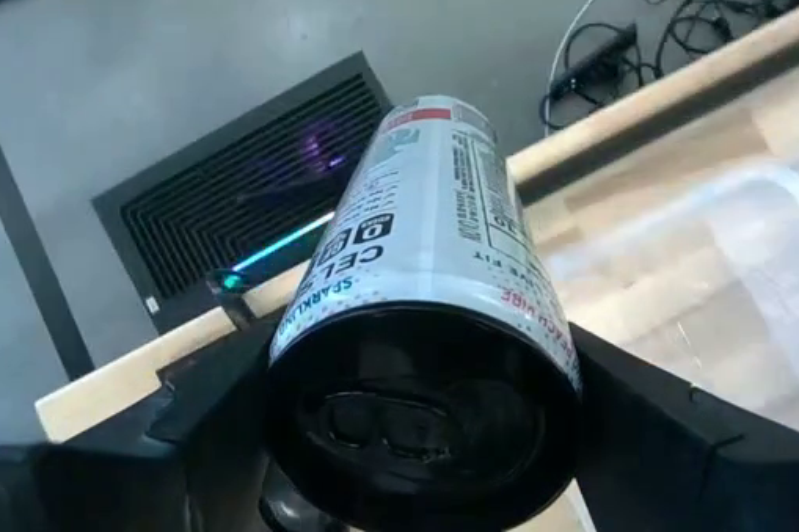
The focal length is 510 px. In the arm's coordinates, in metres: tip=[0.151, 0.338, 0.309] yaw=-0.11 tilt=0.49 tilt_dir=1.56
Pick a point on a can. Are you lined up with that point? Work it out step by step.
Can: pixel (427, 385)
Spot straight below the gripper: (413, 343)
Error right in the picture ≈ 0.002 m
Error up in the picture ≈ -0.006 m
Picture right, in the arm's axes = (cos(yaw), sin(yaw)) = (cos(-0.11), sin(-0.11)) = (0.994, -0.110)
Picture up, in the arm's axes = (-sin(yaw), cos(yaw)) = (0.110, 0.994)
Move = error right × picture right + error up × picture up = 0.002 × (0.994, -0.110) + (-0.006) × (0.110, 0.994) = (0.001, -0.006) m
Target = tip + move = (0.151, 0.338) + (0.001, -0.006) = (0.152, 0.332) m
Length of the move = √(0.001² + (-0.006)²) = 0.006 m
Lined up (within 0.02 m)? 0.006 < 0.02, so yes
